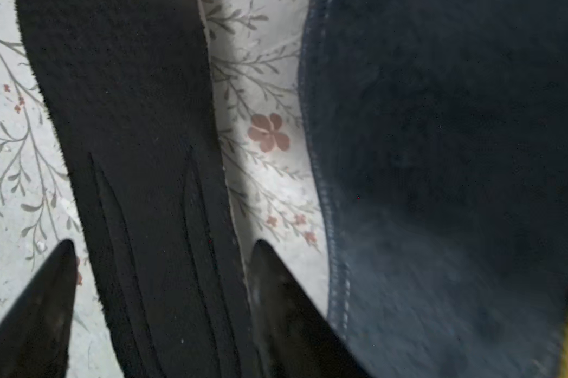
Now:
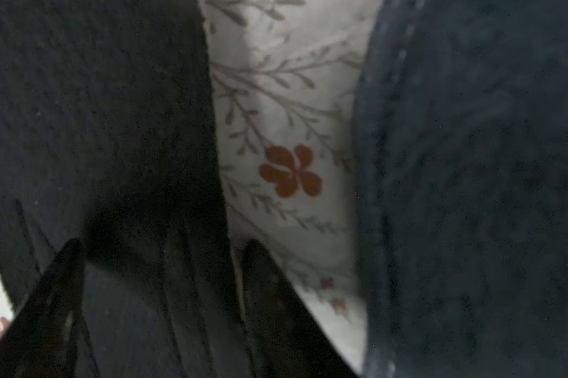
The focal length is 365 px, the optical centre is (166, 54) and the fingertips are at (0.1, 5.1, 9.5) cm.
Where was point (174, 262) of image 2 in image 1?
[192, 199]
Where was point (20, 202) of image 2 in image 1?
[92, 154]
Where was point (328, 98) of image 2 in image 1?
[288, 80]
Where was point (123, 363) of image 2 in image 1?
[157, 280]
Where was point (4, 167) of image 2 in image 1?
[83, 130]
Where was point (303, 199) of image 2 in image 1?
[278, 153]
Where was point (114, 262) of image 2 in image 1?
[151, 198]
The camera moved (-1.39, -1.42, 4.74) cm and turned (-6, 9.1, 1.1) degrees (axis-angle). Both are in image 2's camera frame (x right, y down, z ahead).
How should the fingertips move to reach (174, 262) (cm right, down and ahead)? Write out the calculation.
Match in image 1: (192, 199)
Lens distortion: small
With the camera's turn undone = (192, 199) rotated by (6, -9.1, -1.1) degrees = (136, 156)
Disparity in y = 156 - 262 = -106 px
Pixels from centre = 156 - 54 = 102 px
Depth = (focal length * move down - pixels from centre * move ahead) / disparity = (365 * (-1.42) - 102 * 4.74) / (-106) = (-518.3 - 483.48) / (-106) = -1001.78 / (-106) = 9.5 cm
Right of the camera ≈ 0.2 cm
Down from the camera ≈ 5.0 cm
From the fingertips = (right, down, depth) - fingertips = (0.2, 5.0, 9.5) - (0.1, 5.1, 9.5) = (0.1, -0.1, 0.0) cm
Between the fingers? yes
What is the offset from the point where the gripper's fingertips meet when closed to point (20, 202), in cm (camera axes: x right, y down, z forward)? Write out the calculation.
Match in image 1: (92, 154)
Lens distortion: small
With the camera's turn undone = (92, 154) rotated by (6, -9.1, -1.1) degrees = (33, 119)
Disparity in y = 119 - 202 = -83 px
Pixels from centre = 119 - 54 = 65 px
Depth = (focal length * move down - pixels from centre * move ahead) / disparity = (365 * (-1.42) - 65 * 4.74) / (-83) = (-518.3 - 308.1) / (-83) = -826.4 / (-83) = 10.0 cm
Right of the camera ≈ -4.0 cm
Down from the camera ≈ 3.8 cm
From the fingertips = (right, down, depth) - fingertips = (-4.0, 3.8, 10.0) - (0.1, 5.1, 9.5) = (-4.1, -1.3, 0.5) cm
Between the fingers? maybe
